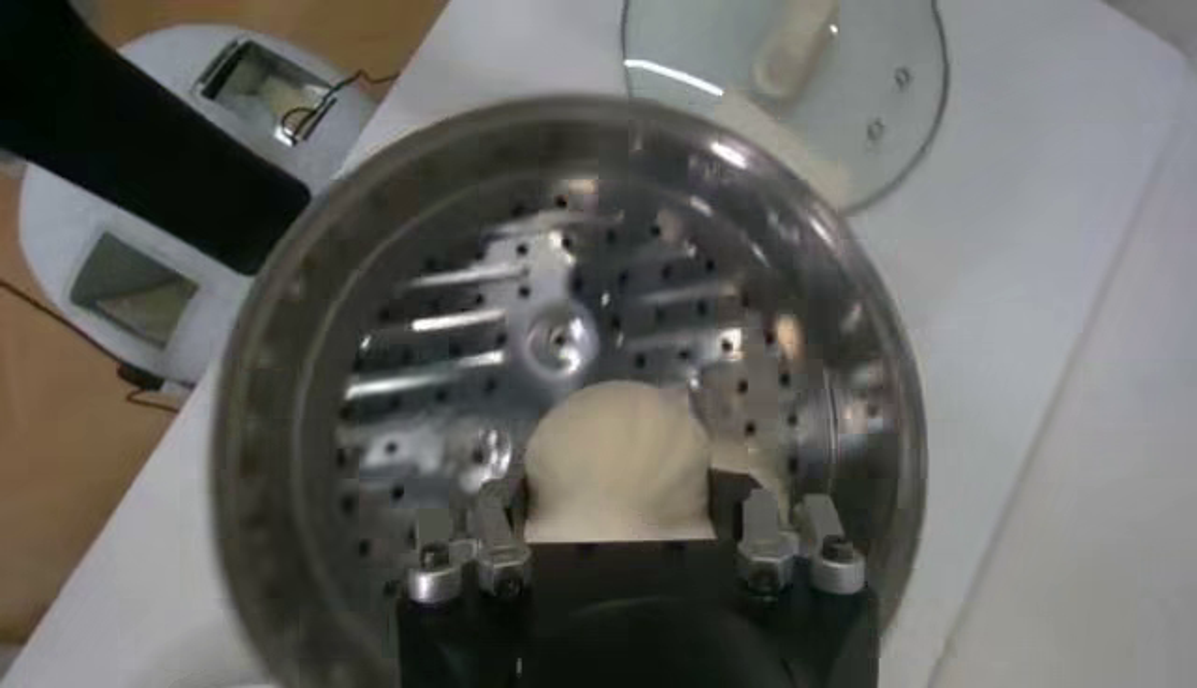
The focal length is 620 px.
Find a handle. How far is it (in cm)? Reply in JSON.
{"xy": [94, 122], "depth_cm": 70.1}
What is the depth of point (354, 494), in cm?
31.2
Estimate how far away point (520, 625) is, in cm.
13.4
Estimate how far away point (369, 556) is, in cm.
30.9
